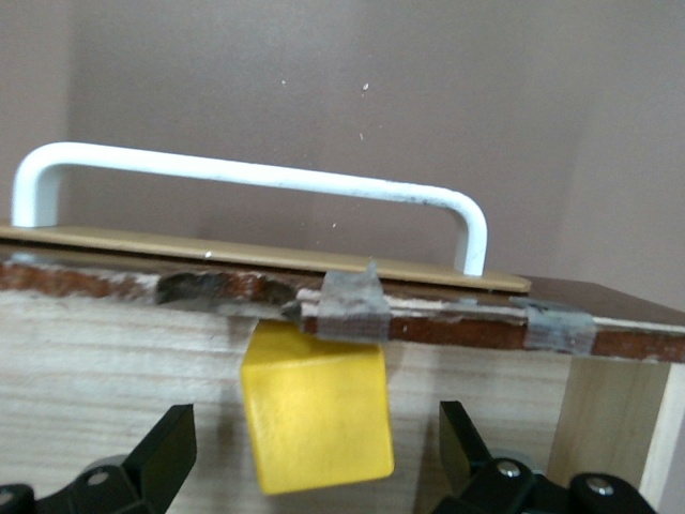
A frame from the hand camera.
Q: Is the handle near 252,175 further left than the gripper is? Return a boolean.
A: True
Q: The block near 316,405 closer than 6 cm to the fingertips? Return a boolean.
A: True
